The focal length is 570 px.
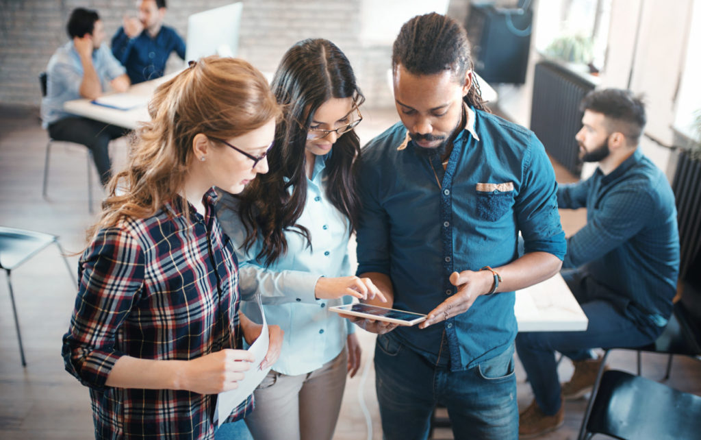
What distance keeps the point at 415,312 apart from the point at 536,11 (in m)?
5.01

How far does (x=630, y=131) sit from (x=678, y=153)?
1267 millimetres

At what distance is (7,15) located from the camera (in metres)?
6.04

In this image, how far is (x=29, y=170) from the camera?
191 inches

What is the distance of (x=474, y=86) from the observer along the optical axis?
4.78 ft

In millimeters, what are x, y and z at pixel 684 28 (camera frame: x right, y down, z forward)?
(1939, -1112, 3336)

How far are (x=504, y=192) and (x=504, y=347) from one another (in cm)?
43

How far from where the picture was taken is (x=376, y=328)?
4.60 feet

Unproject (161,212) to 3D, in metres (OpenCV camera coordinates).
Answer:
(-0.37, -0.02, 1.11)

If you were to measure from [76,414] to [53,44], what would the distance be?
5.03m

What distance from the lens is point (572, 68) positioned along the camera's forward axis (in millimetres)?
4973

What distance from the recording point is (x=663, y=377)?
2.70 meters

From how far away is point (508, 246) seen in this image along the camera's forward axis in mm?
1441

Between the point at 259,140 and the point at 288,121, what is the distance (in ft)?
0.61

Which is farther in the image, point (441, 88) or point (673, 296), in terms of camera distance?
point (673, 296)

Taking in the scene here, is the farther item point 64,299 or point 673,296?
point 64,299

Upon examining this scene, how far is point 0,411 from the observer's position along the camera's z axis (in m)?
2.45

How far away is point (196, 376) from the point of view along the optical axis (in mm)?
1135

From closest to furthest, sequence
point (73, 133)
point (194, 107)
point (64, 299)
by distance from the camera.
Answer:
point (194, 107) < point (64, 299) < point (73, 133)

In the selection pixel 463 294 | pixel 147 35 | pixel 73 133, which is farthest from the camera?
pixel 147 35

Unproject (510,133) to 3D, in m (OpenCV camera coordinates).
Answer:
(0.38, -0.21, 1.38)

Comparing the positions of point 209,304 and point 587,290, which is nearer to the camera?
point 209,304

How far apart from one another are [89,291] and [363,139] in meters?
4.67
